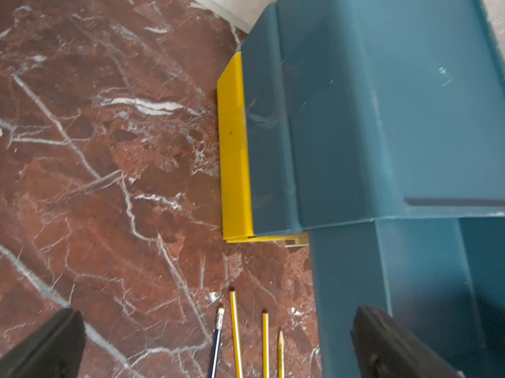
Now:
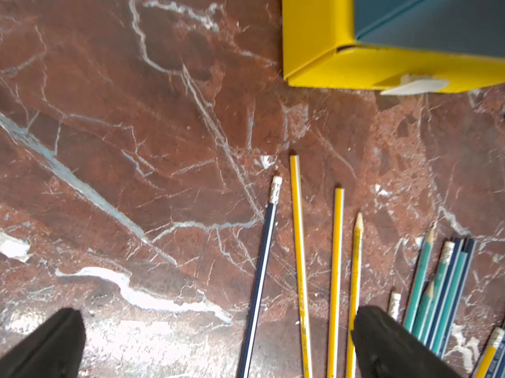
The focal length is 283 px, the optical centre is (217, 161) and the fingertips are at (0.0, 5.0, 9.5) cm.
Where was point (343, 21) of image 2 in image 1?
[248, 224]
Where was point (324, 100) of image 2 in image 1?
[252, 249]
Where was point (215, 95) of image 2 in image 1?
[178, 252]
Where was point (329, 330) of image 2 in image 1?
out of view
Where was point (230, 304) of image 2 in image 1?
out of view
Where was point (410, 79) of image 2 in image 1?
[298, 241]
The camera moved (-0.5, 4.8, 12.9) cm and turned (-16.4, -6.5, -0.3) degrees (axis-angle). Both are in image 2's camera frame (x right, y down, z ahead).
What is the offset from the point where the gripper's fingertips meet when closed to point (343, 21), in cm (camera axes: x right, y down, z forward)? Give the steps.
Same point in image 1: (248, 224)
Lens distortion: small, but non-square pixels can throw off triangulation
Depth ≈ 15.1 cm
Right of the camera ≈ 6.8 cm
Down from the camera ≈ -7.0 cm
Offset = (right, down, depth) − fingertips = (6.8, -7.0, 15.1) − (0.0, 5.0, 9.5) = (6.8, -12.0, 5.6) cm
Between the fingers? no
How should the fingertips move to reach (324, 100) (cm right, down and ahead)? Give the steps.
Same point in image 1: (252, 249)
Lens distortion: small, but non-square pixels can throw off triangulation
Depth ≈ 23.7 cm
Right of the camera ≈ 9.0 cm
Down from the camera ≈ -4.8 cm
Offset = (right, down, depth) − fingertips = (9.0, -4.8, 23.7) − (0.0, 5.0, 9.5) = (9.0, -9.8, 14.2) cm
Between the fingers? no
